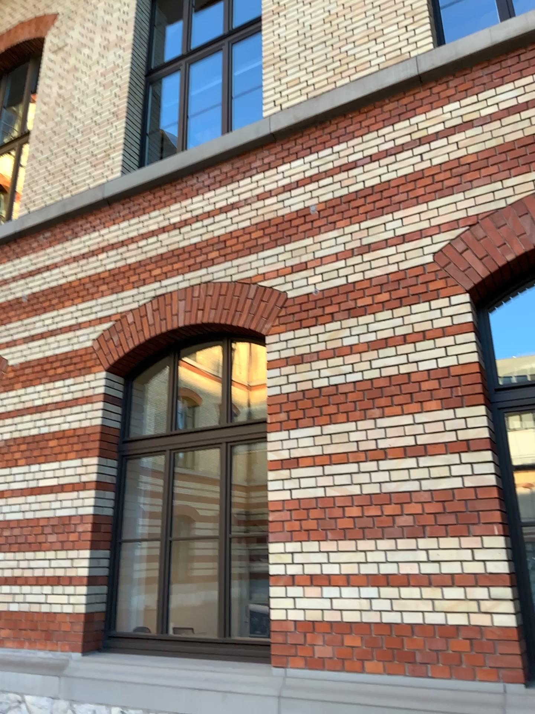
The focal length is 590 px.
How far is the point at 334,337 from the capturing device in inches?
173

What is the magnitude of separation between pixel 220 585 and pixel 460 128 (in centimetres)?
391

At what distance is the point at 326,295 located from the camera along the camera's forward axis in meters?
4.53

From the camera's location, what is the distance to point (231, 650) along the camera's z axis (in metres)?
4.33

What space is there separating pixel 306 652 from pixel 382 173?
3.50 m

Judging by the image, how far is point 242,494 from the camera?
4723mm

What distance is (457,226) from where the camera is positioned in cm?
419

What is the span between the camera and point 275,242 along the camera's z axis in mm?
4922

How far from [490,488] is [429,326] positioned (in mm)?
1144

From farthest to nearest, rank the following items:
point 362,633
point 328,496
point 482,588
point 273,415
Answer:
point 273,415 → point 328,496 → point 362,633 → point 482,588

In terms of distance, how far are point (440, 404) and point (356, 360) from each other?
68cm

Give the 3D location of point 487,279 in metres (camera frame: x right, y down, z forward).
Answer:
(1.50, -0.48, 4.01)

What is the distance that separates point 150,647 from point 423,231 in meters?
3.94

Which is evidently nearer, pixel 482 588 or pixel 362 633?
pixel 482 588

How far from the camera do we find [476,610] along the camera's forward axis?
3396 mm

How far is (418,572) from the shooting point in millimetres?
3619

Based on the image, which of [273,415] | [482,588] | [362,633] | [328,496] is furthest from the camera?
[273,415]

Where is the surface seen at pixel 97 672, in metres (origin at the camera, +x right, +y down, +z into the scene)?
(-1.24, 2.37, 4.36)

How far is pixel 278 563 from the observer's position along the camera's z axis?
4051 millimetres

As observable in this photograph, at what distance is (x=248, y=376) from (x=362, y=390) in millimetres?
1135

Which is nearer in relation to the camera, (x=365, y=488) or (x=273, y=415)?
(x=365, y=488)

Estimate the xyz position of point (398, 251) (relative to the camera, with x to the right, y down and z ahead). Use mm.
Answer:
(971, -723, 4355)
